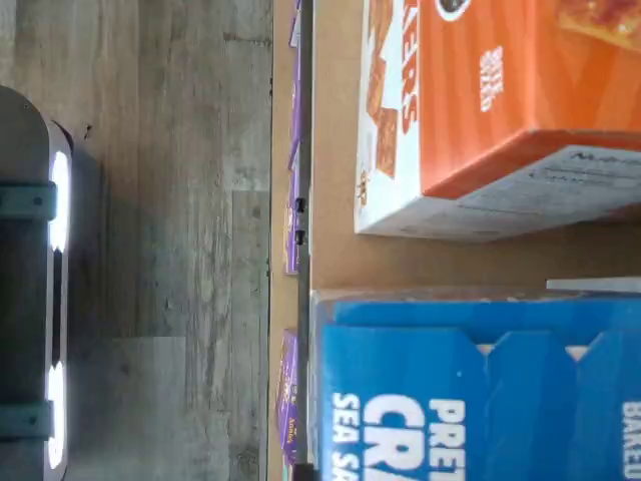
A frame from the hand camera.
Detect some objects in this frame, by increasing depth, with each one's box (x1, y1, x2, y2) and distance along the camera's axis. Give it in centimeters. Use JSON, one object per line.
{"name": "orange cracker box", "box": [355, 0, 641, 242], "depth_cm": 14.6}
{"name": "purple box", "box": [284, 161, 300, 276], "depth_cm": 78.7}
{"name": "purple box", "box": [276, 330, 297, 464], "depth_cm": 78.8}
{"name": "purple box", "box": [288, 49, 301, 169], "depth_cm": 81.1}
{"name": "purple box", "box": [289, 0, 300, 48], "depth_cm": 92.0}

